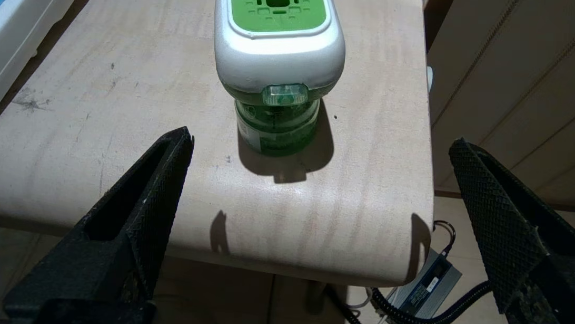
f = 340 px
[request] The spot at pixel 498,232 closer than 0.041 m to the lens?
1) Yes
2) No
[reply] 2) No
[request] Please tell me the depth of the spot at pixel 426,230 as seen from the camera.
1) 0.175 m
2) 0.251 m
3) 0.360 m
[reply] 1) 0.175 m
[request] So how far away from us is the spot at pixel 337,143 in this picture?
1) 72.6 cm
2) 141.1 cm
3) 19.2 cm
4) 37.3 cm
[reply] 3) 19.2 cm
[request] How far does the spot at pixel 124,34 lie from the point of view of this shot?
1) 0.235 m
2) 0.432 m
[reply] 1) 0.235 m
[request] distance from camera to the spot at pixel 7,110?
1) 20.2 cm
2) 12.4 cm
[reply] 1) 20.2 cm
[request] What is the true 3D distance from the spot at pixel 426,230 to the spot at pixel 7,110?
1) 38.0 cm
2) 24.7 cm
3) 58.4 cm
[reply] 2) 24.7 cm
